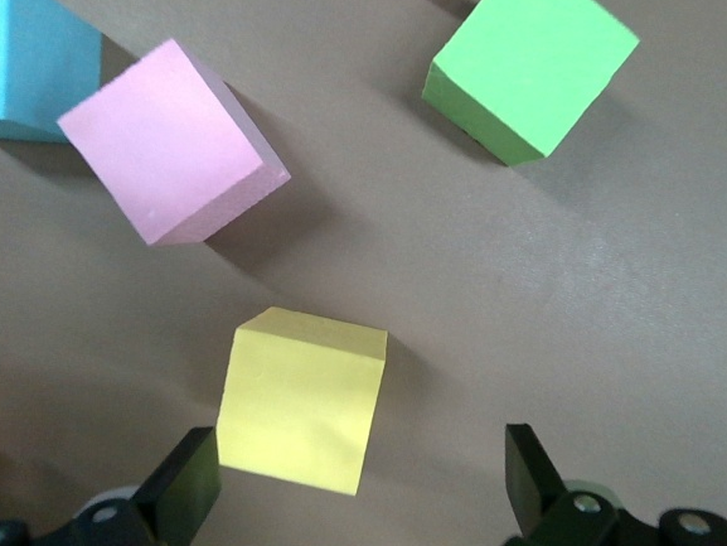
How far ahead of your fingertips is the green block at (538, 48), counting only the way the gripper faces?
Approximately 5 cm
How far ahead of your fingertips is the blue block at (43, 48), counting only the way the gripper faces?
Approximately 7 cm
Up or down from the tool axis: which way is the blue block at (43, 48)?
Up
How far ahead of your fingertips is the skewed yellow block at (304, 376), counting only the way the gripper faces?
Approximately 4 cm
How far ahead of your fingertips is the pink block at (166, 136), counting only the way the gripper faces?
Approximately 5 cm
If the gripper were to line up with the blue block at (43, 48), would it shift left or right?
Left
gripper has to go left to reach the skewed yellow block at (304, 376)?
Yes
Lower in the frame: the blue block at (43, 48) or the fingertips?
The fingertips
